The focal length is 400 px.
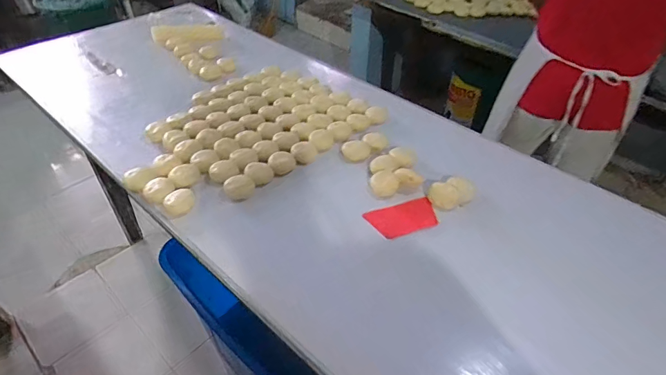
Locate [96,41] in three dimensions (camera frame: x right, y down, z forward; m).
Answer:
(-0.904, -0.556, 1.526)

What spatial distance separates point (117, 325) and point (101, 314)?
91 mm

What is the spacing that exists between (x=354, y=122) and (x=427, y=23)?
2.944 ft

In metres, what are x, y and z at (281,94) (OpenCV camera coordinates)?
(-0.158, -0.285, 1.224)

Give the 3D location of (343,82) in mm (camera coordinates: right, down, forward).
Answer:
(38, -372, 1418)

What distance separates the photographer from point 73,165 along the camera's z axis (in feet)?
7.58

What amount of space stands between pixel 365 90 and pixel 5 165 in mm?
2119

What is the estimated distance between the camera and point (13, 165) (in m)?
2.23

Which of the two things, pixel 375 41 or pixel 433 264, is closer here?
pixel 433 264

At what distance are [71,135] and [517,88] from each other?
1371mm

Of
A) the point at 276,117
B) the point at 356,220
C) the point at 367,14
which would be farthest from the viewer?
the point at 367,14

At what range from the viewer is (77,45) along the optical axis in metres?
1.48

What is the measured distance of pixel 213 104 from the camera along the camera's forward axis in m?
1.15

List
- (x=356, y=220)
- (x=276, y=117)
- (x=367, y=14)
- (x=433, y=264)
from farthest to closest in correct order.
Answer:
(x=367, y=14)
(x=276, y=117)
(x=356, y=220)
(x=433, y=264)

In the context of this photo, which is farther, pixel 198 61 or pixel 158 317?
pixel 158 317

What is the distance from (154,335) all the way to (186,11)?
1.38 metres

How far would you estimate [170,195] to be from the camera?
0.89 m

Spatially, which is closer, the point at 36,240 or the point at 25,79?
the point at 25,79

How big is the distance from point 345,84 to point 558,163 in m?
0.76

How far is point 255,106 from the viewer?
3.866ft

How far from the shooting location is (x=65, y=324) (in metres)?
1.48

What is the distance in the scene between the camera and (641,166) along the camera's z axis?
1.90 meters

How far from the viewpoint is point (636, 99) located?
47.44 inches
